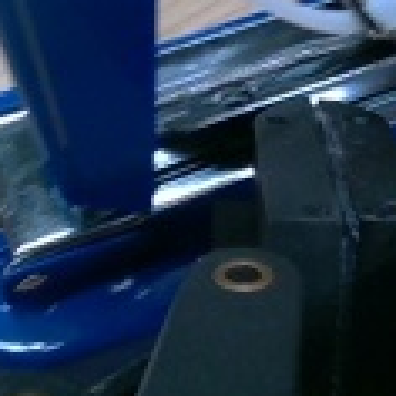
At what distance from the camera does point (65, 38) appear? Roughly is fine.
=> 71 millimeters.
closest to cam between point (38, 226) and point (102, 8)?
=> Point (102, 8).
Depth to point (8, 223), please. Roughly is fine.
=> 105 millimeters.
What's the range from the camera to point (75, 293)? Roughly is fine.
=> 105 millimeters.
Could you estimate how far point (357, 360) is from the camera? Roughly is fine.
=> 68 millimeters.
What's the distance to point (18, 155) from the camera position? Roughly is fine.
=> 109 millimeters.
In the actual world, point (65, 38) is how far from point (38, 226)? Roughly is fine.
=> 39 millimeters.
